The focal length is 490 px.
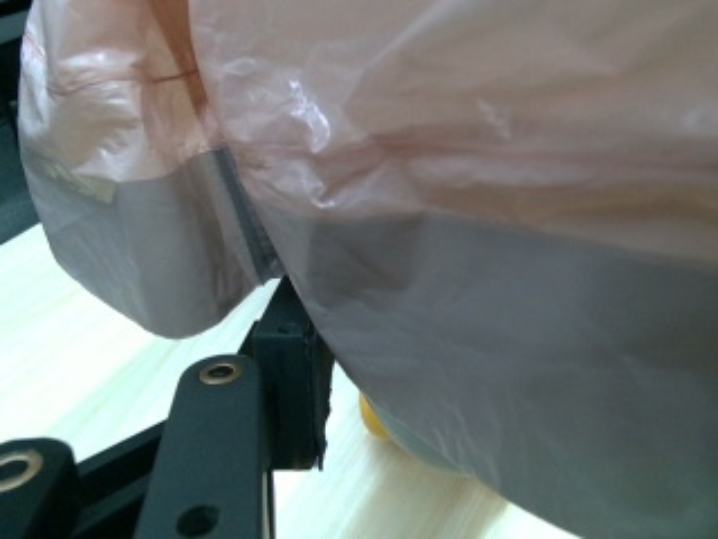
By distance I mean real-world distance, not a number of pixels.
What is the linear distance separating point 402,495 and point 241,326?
0.173 m

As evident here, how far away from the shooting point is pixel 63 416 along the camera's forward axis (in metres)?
0.334

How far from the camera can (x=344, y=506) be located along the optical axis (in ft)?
0.919

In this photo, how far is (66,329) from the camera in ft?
1.271

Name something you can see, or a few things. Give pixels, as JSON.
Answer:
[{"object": "bag", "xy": [521, 225]}]

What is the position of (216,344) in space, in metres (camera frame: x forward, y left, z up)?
(0.367, 0.105, -0.056)

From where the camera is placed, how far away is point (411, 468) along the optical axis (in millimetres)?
293

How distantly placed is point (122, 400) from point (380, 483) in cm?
18.5

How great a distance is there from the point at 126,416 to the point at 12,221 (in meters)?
1.520

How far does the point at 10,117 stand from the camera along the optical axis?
139.0 cm

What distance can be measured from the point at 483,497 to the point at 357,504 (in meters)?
0.073

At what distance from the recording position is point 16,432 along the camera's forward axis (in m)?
0.327

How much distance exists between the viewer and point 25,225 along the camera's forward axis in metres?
1.507

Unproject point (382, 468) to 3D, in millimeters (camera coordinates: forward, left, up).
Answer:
(294, -15, -120)

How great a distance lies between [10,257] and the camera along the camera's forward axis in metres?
0.451
